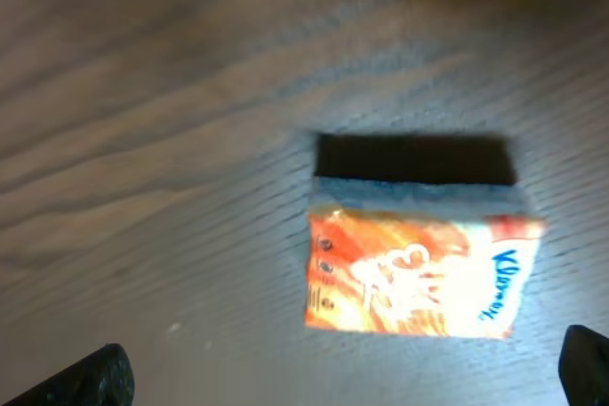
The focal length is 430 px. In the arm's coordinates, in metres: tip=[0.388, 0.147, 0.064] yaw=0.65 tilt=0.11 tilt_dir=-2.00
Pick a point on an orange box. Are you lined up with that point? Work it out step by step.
Orange box: pixel (425, 274)
Where the gripper would land: (350, 255)
Error right in the picture: about 0.024 m
Error up in the picture: about -0.006 m
Picture right, in the arm's axes = (cos(yaw), sin(yaw)) = (cos(0.65), sin(0.65)) = (0.796, 0.605)
Picture up, in the arm's axes = (-sin(yaw), cos(yaw)) = (-0.605, 0.796)
Move = error right * picture right + error up * picture up = 0.024 * (0.796, 0.605) + (-0.006) * (-0.605, 0.796) = (0.023, 0.010) m
Target = tip + move = (0.388, 0.147) + (0.023, 0.010) = (0.411, 0.157) m
Distance to move = sqrt(0.023^2 + 0.010^2) = 0.025 m
Lined up (within 0.02 m)? 0.025 >= 0.02, so no
